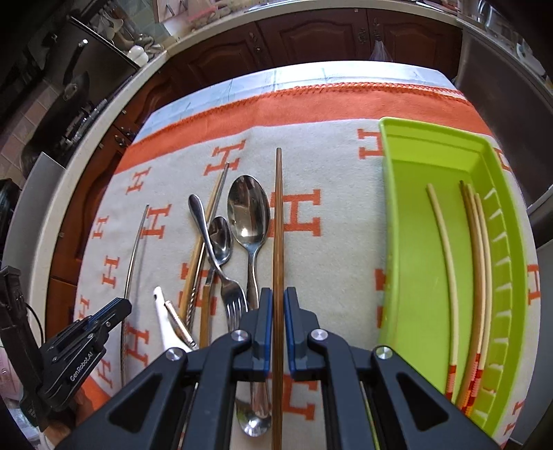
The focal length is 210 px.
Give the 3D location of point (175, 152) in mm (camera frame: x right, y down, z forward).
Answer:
(-154, -129, 272)

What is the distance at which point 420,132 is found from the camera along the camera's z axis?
13.2 cm

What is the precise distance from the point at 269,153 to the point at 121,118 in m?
0.513

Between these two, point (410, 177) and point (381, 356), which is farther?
point (410, 177)

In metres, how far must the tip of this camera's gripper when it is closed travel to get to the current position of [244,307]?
0.042

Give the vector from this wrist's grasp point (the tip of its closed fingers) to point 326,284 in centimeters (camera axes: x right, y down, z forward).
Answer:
(3.5, -0.2, 2.2)

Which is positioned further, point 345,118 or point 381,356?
point 345,118

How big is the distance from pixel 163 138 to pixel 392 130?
350 millimetres

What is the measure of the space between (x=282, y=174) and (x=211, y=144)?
13.1 cm

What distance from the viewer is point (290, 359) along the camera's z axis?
7.1cm

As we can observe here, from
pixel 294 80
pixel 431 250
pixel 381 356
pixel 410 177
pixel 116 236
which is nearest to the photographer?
pixel 381 356

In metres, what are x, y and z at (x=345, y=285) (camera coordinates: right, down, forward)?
(0.050, 0.035, 0.147)

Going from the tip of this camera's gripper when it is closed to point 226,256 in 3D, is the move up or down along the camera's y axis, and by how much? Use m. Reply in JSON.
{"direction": "up", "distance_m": 0.021}

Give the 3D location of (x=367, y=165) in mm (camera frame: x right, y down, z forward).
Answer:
(84, -67, 176)

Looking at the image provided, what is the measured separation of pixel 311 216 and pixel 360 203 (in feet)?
0.141

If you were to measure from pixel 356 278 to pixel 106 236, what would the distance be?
357 millimetres

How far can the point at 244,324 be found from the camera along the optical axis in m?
0.088

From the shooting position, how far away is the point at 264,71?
0.310 meters

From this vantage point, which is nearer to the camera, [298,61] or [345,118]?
[345,118]

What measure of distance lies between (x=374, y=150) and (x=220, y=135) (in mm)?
193

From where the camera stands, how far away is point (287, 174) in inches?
7.72

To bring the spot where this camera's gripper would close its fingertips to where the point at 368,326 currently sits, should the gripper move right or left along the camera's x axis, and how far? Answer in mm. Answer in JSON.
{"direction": "right", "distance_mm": 63}

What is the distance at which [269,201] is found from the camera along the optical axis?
0.189m

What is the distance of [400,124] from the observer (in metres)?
0.133

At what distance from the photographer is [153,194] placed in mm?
250

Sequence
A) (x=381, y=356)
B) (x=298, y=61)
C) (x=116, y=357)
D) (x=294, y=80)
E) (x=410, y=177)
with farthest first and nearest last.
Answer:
(x=298, y=61)
(x=294, y=80)
(x=116, y=357)
(x=410, y=177)
(x=381, y=356)

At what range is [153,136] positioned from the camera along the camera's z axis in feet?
1.065
